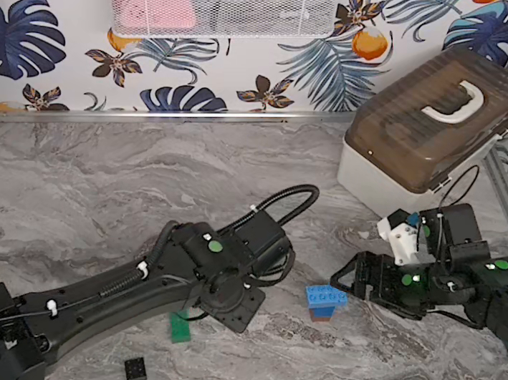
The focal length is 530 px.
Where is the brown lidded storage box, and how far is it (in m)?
(423, 121), 0.935 m
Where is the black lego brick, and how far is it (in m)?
(135, 369), 0.855 m
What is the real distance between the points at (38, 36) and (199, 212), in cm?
49.9
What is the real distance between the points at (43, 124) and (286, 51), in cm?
57.1
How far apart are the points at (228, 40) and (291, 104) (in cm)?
24.3
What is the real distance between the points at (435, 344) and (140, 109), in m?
0.79
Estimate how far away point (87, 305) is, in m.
0.48
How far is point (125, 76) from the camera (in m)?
1.20
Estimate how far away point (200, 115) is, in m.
1.29
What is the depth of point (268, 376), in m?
0.87
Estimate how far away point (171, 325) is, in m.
0.91
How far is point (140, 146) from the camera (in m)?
1.19
